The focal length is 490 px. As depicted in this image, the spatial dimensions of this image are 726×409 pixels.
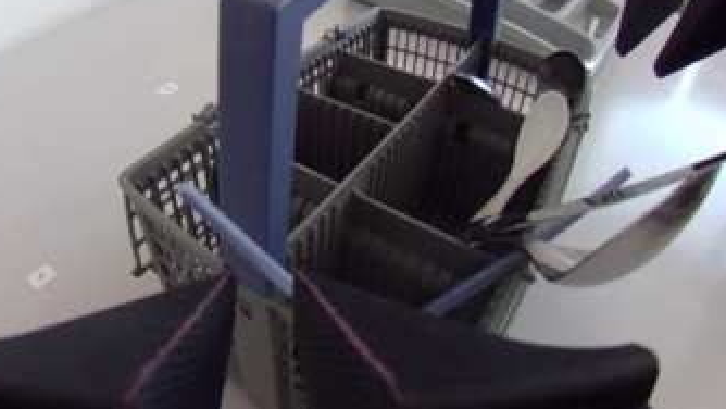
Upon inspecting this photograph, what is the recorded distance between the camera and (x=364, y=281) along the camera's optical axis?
0.680 ft

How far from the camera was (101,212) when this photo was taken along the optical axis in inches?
12.51

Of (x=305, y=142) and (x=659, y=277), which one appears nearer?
(x=305, y=142)

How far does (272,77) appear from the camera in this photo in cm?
10.1

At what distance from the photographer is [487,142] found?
26.0 cm

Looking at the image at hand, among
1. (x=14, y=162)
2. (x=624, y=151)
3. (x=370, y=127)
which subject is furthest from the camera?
(x=624, y=151)

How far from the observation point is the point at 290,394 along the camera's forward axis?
0.677ft

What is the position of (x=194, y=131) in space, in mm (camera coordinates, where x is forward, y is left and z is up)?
(207, 74, 32)

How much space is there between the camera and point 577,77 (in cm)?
25.1

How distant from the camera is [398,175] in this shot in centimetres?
23.1

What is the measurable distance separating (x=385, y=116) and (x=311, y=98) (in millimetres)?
54

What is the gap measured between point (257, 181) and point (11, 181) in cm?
33.1

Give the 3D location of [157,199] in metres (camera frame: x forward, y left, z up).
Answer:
(0.194, 0.086, 0.001)

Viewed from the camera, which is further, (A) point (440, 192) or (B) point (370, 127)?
(A) point (440, 192)

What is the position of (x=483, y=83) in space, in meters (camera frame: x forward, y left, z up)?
(0.253, -0.066, 0.062)

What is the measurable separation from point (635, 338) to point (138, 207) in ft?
0.985

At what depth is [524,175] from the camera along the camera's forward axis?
228mm

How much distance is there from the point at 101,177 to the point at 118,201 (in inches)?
1.33

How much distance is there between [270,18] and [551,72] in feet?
0.700

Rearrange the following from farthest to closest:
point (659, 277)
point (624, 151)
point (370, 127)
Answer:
1. point (624, 151)
2. point (659, 277)
3. point (370, 127)

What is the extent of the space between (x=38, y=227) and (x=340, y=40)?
25.0 centimetres

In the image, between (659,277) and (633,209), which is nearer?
(659,277)

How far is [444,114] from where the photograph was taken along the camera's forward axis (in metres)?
0.260
